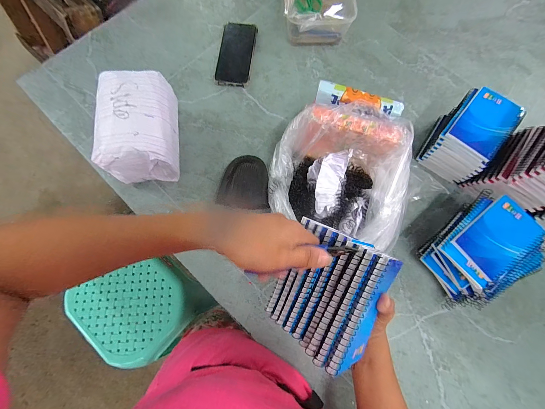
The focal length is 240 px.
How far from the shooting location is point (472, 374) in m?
0.406

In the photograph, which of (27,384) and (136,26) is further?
(27,384)

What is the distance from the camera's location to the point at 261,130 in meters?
0.518

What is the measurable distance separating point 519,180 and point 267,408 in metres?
0.493

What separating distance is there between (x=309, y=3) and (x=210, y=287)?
65.8 cm

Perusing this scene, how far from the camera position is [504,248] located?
1.214 ft

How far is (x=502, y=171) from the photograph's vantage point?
0.419 metres

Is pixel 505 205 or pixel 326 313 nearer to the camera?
pixel 326 313

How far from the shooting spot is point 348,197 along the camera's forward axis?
43.0 cm

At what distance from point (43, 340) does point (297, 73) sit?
1721 millimetres

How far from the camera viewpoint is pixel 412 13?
0.628 meters

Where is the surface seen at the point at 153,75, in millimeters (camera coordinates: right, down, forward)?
(-212, -230, 427)

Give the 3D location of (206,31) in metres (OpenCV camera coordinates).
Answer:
(-0.165, -0.431, 0.595)

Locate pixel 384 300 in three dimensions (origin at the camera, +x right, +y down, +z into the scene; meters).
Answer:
(0.127, 0.108, 0.270)

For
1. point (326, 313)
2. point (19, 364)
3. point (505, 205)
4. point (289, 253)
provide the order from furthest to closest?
point (19, 364), point (505, 205), point (326, 313), point (289, 253)

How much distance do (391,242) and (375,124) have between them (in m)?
0.193

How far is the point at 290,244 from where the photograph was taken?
223 mm

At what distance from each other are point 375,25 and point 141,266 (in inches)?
35.42

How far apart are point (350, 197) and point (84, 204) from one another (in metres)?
1.629

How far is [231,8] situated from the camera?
2.041 ft

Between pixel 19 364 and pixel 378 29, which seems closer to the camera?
pixel 378 29

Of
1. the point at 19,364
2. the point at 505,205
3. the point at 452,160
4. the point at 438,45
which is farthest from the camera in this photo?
the point at 19,364

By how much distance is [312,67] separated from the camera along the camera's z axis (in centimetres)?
56.9
